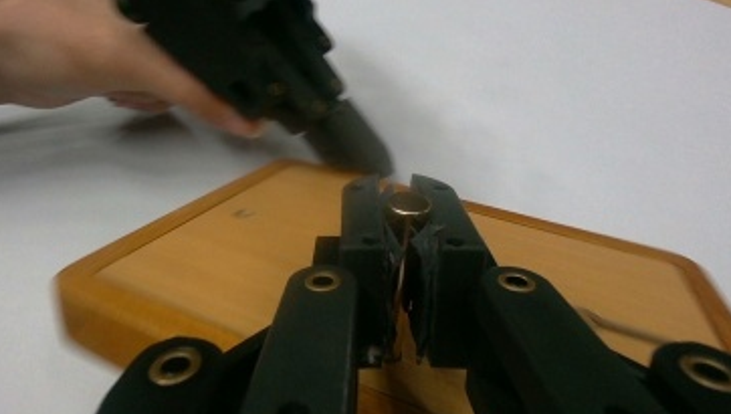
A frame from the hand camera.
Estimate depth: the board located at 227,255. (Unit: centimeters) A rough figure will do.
11 centimeters.

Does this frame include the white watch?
Nope.

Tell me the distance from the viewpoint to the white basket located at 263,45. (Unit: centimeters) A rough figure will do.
I don't see a white basket.

